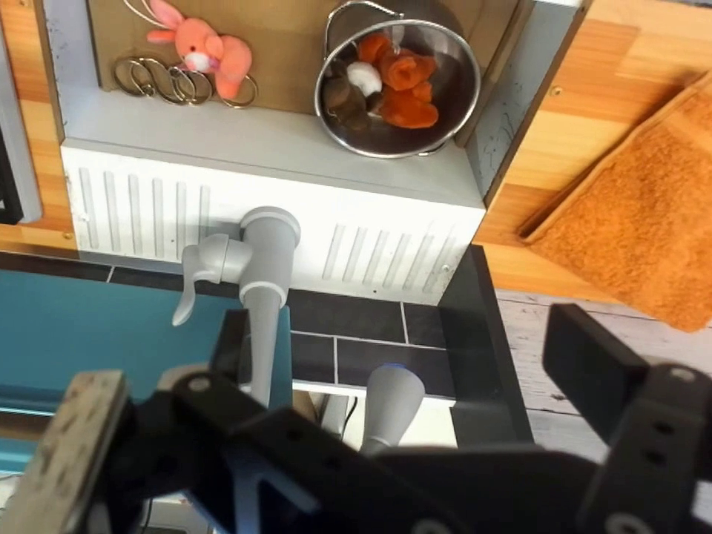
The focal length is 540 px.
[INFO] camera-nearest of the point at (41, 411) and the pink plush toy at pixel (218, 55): point at (41, 411)
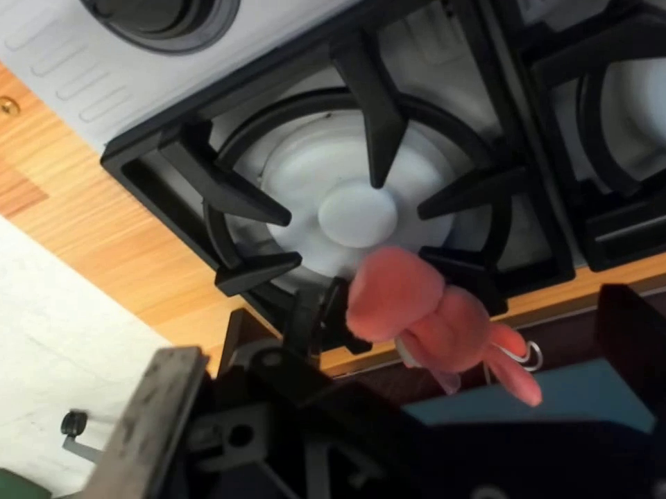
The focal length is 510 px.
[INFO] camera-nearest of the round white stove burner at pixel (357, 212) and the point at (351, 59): point at (351, 59)
